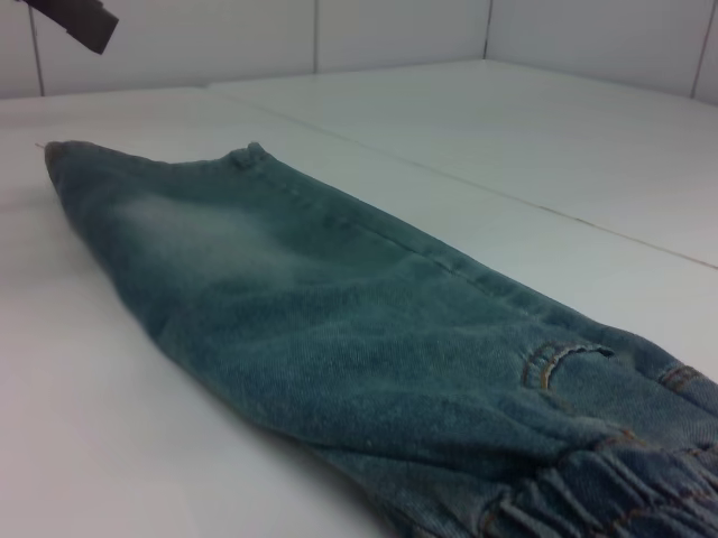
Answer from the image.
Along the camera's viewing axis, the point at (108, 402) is 28.8 centimeters out.
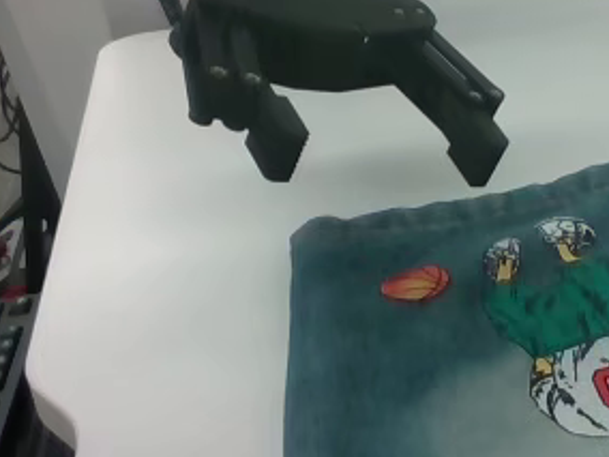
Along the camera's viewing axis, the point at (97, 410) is 49.4 centimeters out.
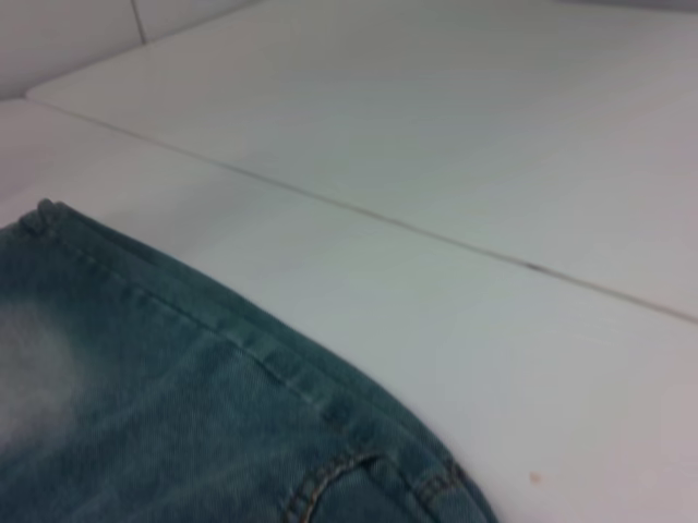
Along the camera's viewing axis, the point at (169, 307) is 41.4 centimeters out.
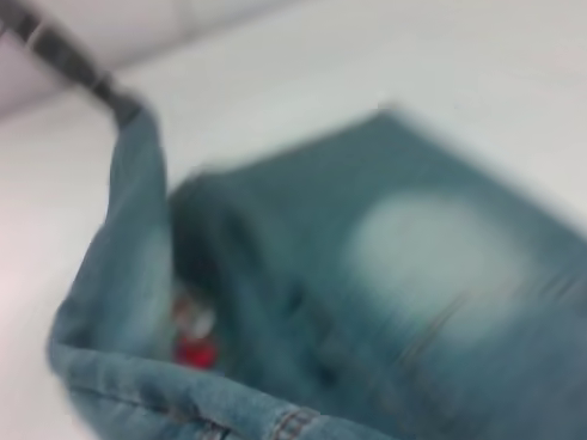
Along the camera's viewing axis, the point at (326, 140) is 62.2 centimeters out.
